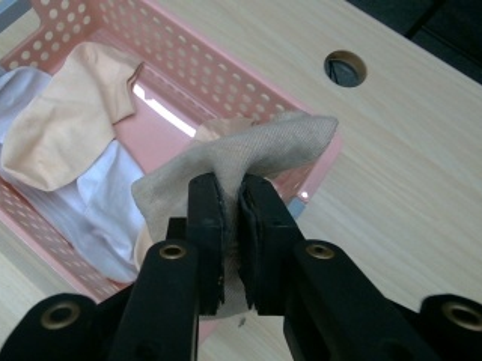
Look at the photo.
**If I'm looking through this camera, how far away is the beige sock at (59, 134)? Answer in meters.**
Depth: 0.305 m.

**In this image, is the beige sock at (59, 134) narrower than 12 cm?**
yes

